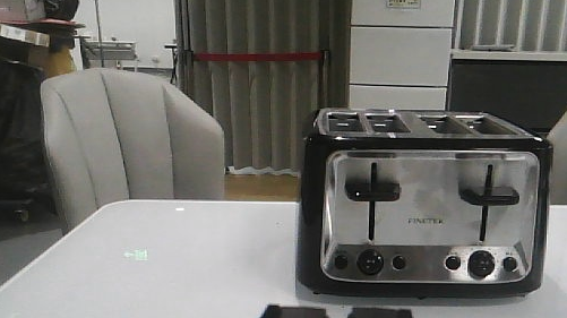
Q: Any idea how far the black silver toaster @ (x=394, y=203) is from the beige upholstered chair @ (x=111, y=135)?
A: Roughly 1185 millimetres
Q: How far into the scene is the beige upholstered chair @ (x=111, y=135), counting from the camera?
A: Roughly 1508 millimetres
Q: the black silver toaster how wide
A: Roughly 247 millimetres
